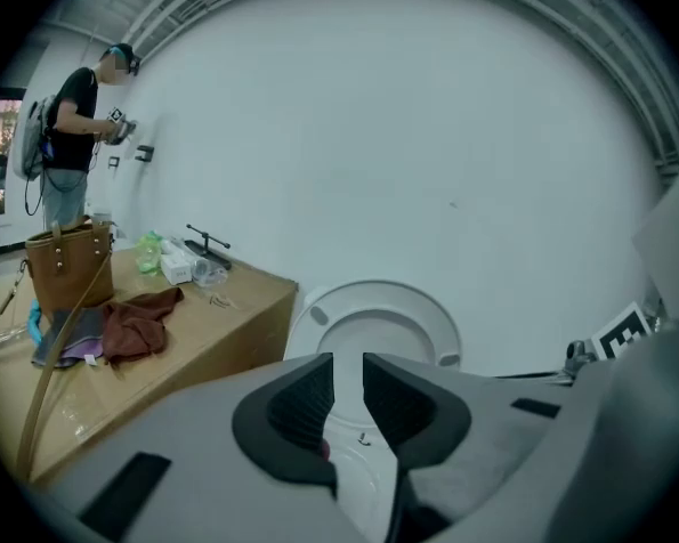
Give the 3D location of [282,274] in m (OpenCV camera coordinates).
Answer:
(-0.196, 0.010, 0.580)

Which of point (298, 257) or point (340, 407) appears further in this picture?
point (298, 257)

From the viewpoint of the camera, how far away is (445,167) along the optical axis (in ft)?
1.334

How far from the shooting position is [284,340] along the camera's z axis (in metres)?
0.600

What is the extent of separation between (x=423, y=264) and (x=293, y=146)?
1.831ft

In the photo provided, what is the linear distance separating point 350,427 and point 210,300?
1.541ft

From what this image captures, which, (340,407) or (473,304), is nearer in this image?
(340,407)

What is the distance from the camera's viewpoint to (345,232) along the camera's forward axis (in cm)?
50.7

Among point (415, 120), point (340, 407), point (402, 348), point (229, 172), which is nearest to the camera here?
point (402, 348)

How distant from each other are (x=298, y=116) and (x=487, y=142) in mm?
624

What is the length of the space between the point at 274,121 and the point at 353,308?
67.4 cm

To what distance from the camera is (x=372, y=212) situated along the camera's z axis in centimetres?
48.0

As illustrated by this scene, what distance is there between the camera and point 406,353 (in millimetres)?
303

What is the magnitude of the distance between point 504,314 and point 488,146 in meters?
0.561

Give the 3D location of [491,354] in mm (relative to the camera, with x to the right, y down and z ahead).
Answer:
(565, 315, 479)

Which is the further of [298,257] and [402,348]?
[298,257]

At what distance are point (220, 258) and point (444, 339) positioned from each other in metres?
0.706

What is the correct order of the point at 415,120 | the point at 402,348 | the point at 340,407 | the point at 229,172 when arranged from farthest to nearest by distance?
the point at 229,172 → the point at 415,120 → the point at 340,407 → the point at 402,348

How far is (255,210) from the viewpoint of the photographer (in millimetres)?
556

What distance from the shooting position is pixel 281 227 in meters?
0.547

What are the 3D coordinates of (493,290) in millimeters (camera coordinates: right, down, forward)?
(498, 63, 442)

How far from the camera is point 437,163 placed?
41.0 cm

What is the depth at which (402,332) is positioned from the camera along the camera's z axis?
30.1cm
